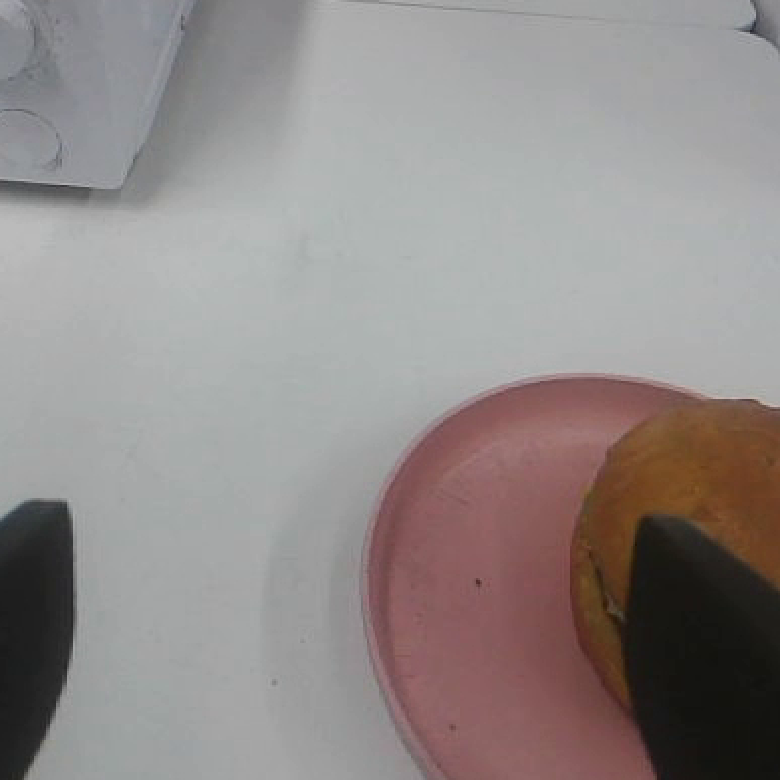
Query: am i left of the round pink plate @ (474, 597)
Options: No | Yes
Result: Yes
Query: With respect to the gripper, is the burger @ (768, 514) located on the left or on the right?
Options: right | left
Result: right
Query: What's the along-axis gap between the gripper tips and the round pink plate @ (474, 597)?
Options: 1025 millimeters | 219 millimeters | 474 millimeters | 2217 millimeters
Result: 219 millimeters
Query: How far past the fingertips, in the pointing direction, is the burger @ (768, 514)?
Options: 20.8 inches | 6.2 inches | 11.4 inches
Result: 6.2 inches
